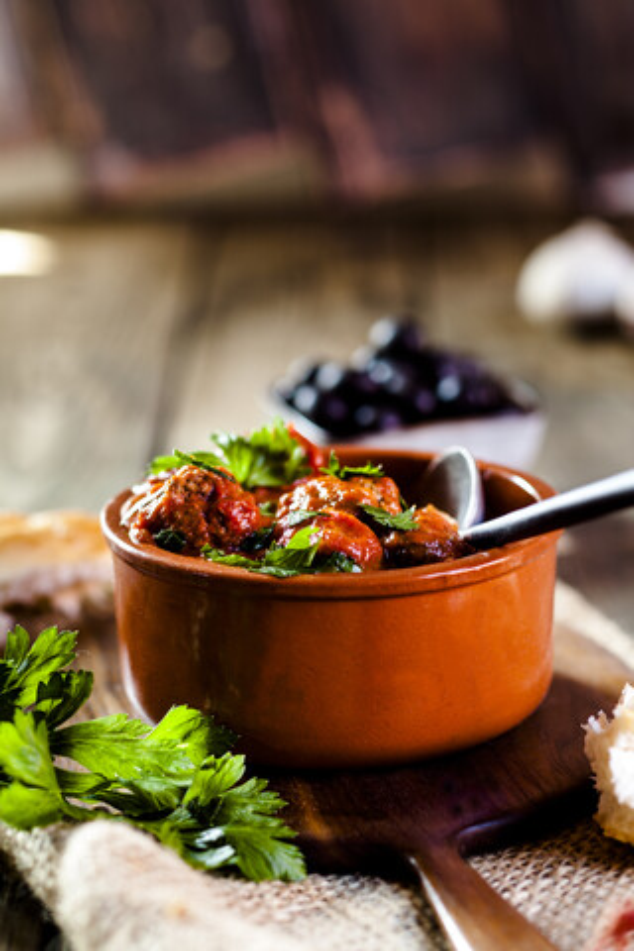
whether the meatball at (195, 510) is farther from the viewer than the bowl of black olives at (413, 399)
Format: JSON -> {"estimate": false}
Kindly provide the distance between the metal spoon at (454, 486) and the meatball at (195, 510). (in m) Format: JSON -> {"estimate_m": 0.099}
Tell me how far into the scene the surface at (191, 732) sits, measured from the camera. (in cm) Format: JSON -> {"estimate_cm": 56.8}
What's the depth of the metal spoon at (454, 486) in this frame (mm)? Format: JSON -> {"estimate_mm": 649}
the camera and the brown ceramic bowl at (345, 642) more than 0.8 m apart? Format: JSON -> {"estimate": false}
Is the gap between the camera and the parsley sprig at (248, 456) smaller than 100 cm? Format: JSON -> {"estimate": true}
